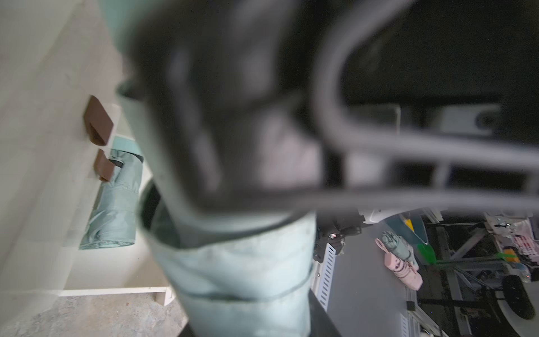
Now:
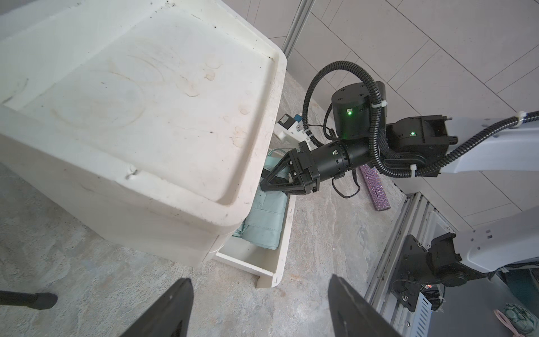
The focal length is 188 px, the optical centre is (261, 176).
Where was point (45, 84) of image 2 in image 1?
out of view
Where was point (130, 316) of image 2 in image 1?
out of view
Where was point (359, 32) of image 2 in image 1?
out of view
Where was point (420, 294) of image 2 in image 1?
[327, 244]
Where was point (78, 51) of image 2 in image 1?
out of view
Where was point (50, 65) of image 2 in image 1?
out of view
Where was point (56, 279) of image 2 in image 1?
out of view
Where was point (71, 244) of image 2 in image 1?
out of view
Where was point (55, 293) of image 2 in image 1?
out of view
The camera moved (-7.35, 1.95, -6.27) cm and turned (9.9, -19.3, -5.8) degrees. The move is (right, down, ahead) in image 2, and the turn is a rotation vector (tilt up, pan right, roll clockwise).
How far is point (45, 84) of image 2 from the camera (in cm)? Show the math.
Same point in image 1: out of view, so can't triangulate
Depth ≈ 14.3 cm
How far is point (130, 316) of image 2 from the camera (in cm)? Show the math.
Same point in image 1: out of view, so can't triangulate
Depth ≈ 28.1 cm
